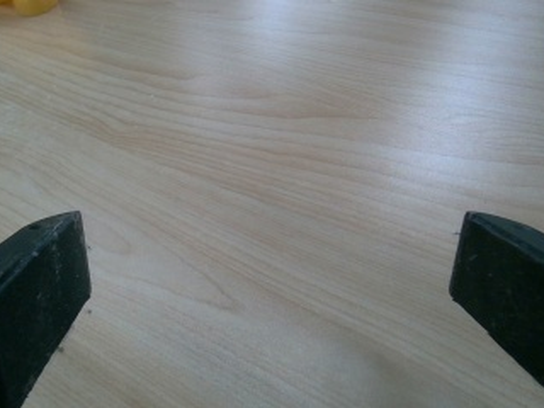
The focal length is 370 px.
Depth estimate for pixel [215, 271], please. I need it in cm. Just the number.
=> 13.6
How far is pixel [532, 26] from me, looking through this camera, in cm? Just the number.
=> 28.9
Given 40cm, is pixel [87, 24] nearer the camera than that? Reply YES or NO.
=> YES
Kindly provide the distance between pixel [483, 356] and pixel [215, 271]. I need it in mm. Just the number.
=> 90
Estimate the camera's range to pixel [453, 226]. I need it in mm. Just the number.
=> 153
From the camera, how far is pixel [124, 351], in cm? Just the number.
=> 11.4
